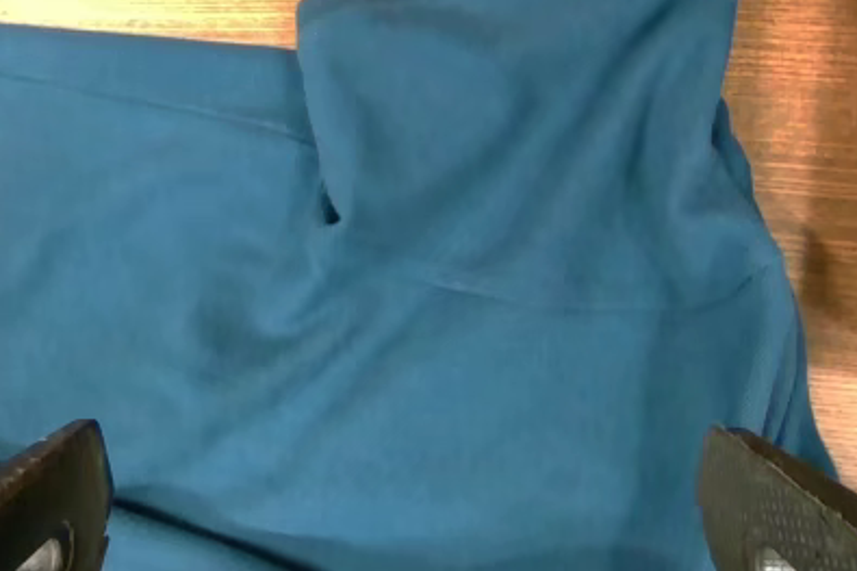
Q: How far forward must the end effector still travel before its fingertips draw level with the soft dark blue short-sleeved shirt at pixel (374, 257)?
A: 18.0 centimeters
Q: Estimate how far the soft dark blue short-sleeved shirt at pixel (374, 257) sits to the left or right of the gripper tips.
A: Left by 1.9 centimeters
